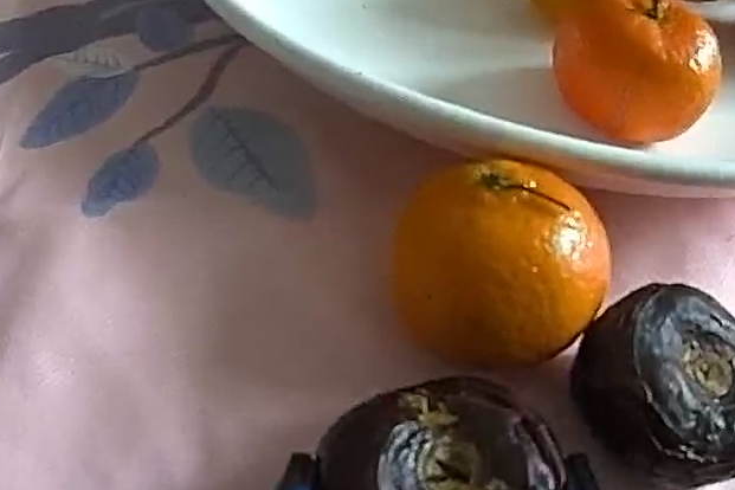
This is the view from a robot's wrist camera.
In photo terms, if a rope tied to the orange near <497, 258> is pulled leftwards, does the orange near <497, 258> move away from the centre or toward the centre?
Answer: toward the centre
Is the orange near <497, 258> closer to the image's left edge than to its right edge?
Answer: no
